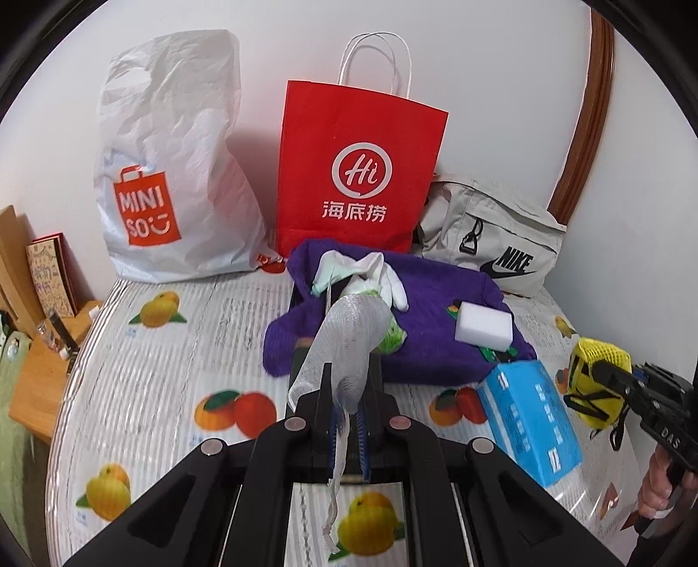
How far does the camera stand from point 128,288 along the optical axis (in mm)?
307

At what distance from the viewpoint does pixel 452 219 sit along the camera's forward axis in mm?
417

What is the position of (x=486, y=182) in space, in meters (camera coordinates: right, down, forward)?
(0.238, -0.202, 0.372)

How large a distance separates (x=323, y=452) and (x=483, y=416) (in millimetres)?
283

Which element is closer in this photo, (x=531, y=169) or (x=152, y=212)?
(x=152, y=212)

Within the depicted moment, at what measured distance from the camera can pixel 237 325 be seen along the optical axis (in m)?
0.309

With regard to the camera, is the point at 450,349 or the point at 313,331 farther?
the point at 450,349

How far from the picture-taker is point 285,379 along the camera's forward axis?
0.893 feet

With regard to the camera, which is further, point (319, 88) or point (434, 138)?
point (434, 138)

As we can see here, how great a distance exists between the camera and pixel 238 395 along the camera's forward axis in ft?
0.807

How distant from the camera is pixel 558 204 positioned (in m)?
0.538

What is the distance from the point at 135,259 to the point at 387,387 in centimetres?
37.0

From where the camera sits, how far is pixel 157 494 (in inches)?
1.66

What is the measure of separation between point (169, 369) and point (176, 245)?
0.147 m

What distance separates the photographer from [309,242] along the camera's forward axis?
40.1cm

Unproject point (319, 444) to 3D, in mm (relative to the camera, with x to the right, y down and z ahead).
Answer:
(-8, 42, 72)

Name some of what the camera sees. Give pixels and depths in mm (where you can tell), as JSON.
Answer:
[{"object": "red paper bag", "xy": [361, 174], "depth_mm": 344}, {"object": "white sponge block", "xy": [484, 325], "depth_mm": 326}, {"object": "beige waist bag", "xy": [493, 244], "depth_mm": 410}, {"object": "white mesh sleeve", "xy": [349, 331]}, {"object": "fruit-print tablecloth", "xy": [174, 371], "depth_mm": 245}, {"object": "blue box", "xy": [529, 418], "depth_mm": 212}]

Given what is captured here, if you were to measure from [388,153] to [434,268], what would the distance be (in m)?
0.203
